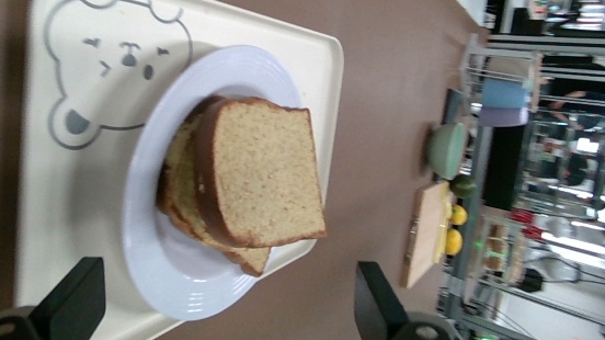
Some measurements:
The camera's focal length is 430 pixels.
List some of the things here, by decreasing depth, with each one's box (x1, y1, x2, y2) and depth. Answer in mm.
1. yellow lemon: [449, 204, 468, 226]; 1235 mm
2. yellow lemon: [445, 228, 463, 256]; 1228 mm
3. green avocado: [449, 173, 477, 199]; 1130 mm
4. blue container: [481, 78, 528, 109]; 1127 mm
5. wooden cutting board: [401, 181, 452, 288]; 1051 mm
6. green bowl: [426, 123, 467, 180]; 926 mm
7. white plate: [123, 46, 301, 320]; 322 mm
8. brown bread slice: [195, 98, 327, 247]; 309 mm
9. brown bread slice: [157, 100, 271, 276]; 306 mm

